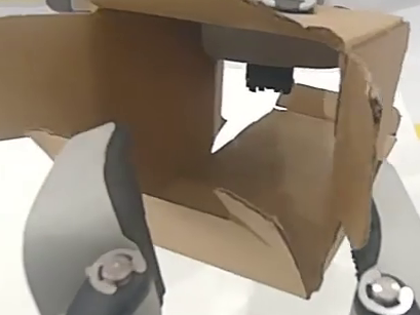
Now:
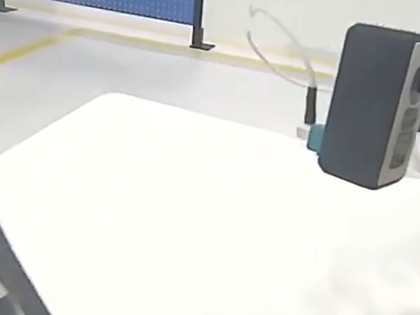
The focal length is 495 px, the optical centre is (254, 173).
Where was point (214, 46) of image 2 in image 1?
out of view
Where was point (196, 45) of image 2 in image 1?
out of view
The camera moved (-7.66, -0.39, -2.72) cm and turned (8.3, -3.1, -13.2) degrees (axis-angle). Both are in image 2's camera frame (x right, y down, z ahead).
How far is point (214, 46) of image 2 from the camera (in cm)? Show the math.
In image 1: out of view, so can't triangulate
Estimated depth ≈ 330.3 cm
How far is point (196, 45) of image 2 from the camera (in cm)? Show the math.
In image 1: out of view, so can't triangulate
Estimated depth ≈ 329.3 cm
